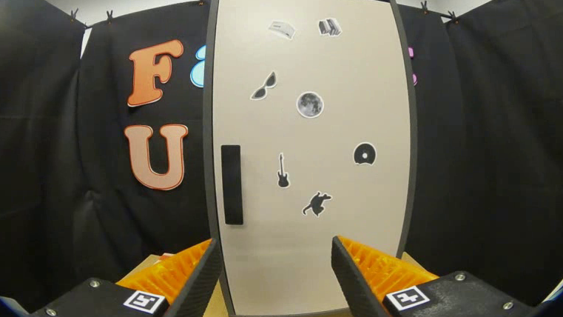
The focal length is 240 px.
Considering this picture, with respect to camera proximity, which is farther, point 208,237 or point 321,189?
point 208,237

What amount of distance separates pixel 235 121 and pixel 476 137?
1.121 m

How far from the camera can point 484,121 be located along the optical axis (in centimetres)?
82.0

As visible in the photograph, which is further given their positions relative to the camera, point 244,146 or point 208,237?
point 208,237

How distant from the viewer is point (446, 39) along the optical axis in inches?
35.31

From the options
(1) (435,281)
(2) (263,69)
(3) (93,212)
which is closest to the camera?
(1) (435,281)

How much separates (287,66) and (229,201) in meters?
0.267

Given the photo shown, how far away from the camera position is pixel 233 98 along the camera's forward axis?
37.1cm

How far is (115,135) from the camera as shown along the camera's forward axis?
2.948 feet

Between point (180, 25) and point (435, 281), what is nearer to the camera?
point (435, 281)

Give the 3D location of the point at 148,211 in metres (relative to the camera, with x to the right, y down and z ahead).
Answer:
(-0.582, 0.278, 0.935)

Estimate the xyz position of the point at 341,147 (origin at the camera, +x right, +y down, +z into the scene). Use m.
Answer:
(0.099, -0.021, 0.391)

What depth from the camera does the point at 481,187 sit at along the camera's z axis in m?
0.845

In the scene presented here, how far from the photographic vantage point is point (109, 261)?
833 mm

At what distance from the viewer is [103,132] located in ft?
2.911

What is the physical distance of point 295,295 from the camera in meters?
0.428

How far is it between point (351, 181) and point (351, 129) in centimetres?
10.0

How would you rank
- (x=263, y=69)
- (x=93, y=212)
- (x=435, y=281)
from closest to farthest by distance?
(x=435, y=281)
(x=263, y=69)
(x=93, y=212)

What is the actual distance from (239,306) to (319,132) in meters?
0.442

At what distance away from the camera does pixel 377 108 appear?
1.275ft

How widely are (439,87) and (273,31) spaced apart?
94.7 centimetres

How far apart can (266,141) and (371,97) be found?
7.82 inches

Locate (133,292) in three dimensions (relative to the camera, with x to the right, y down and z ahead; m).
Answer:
(-0.060, 0.066, 0.071)
